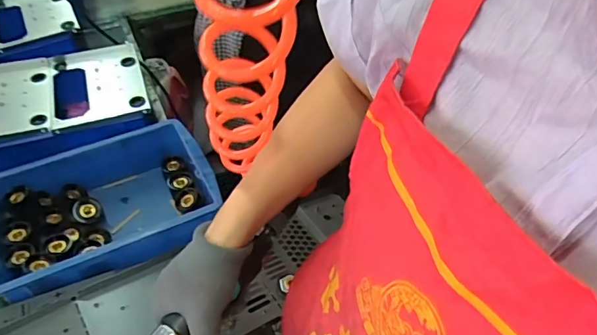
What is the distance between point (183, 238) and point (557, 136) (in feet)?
1.627

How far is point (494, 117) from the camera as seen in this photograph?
9.57 inches

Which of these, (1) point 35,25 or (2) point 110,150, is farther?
(1) point 35,25

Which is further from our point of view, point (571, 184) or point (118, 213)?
point (118, 213)

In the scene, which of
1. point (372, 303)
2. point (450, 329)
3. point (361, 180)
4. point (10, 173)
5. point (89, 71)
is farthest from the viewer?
point (89, 71)

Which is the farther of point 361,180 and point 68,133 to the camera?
point 68,133

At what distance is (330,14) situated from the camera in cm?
38.2

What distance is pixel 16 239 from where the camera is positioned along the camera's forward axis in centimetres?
65.0

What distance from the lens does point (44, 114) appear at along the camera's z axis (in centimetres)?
78.2

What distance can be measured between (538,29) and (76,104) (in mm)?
866

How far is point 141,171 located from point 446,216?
2.089 ft

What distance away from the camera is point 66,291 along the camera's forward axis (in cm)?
59.0

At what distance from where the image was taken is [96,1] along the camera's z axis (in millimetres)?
1236

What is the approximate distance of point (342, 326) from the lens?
1.046 feet

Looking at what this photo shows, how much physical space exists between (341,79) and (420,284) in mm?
254

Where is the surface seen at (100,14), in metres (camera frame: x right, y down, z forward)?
(-0.482, -0.373, 1.195)

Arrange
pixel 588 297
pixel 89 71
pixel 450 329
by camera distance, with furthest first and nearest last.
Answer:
pixel 89 71 > pixel 450 329 > pixel 588 297

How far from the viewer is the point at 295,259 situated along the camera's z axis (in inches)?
25.68

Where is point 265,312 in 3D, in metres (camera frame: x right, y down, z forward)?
(-0.040, 0.175, 0.579)

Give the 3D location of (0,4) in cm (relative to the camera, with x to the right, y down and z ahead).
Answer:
(-64.4, -35.1, 105.7)

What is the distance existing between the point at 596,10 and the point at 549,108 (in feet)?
0.140

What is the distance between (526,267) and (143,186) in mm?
670

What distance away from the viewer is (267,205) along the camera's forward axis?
0.450 meters
